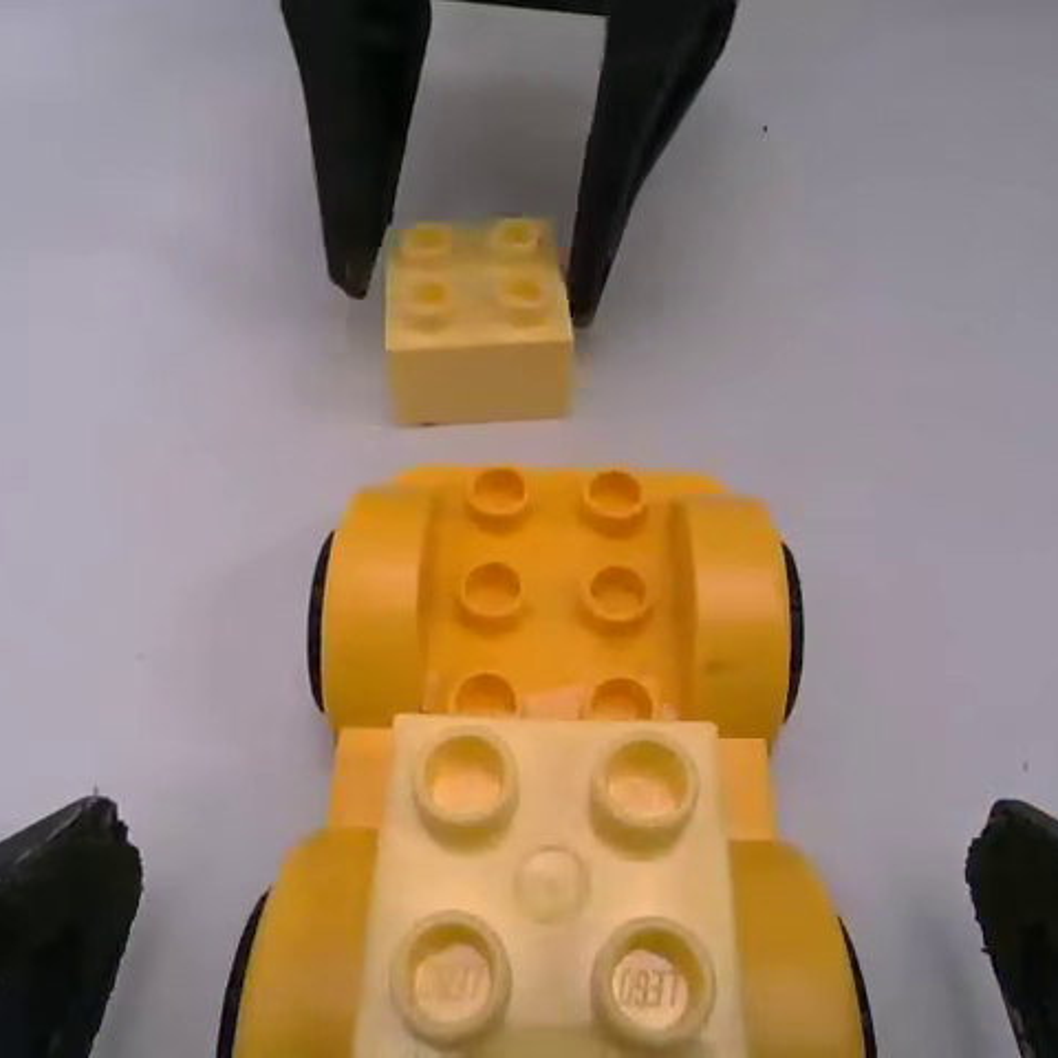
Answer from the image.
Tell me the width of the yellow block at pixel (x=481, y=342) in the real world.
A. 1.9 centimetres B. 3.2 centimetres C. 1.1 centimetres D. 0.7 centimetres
B.

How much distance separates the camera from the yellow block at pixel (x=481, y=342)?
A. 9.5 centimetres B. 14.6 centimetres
B.

